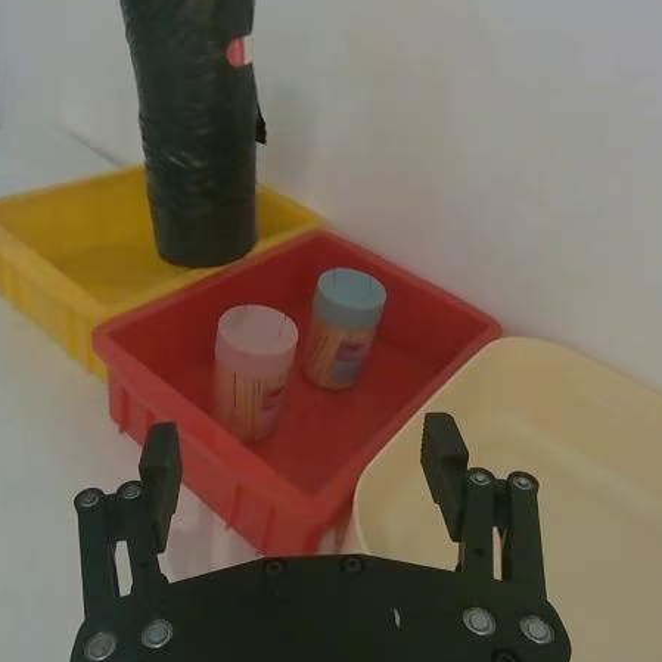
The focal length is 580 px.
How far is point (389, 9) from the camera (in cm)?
41.8
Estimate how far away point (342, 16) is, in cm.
44.3
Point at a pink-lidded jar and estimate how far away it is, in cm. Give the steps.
Pixel: (257, 338)
Edges: (218, 368), (286, 378)
Size in the image = sqrt((286 - 218)^2 + (378 - 368)^2) = 69 px
Actual size: about 4.2 cm
Distance from the camera = focal length * actual size / size in the image = 580 * 4.2 / 69 = 35.3 cm
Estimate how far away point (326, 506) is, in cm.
27.6
